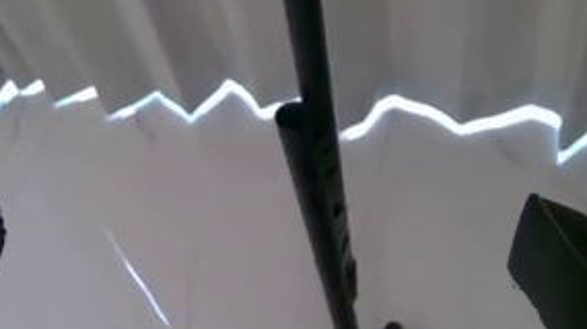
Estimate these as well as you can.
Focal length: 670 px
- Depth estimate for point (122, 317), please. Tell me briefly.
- In camera coordinates, point (122, 317) has a depth of 1.17 m.
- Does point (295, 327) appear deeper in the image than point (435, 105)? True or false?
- false
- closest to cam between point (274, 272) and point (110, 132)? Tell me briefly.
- Between point (274, 272) and point (110, 132), the one more in the foreground is point (274, 272).
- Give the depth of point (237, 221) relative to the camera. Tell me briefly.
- Relative to the camera, point (237, 221) sits at a depth of 1.26 m.
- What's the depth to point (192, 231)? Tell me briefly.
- From the viewpoint of this photo, point (192, 231) is 1.27 m away.
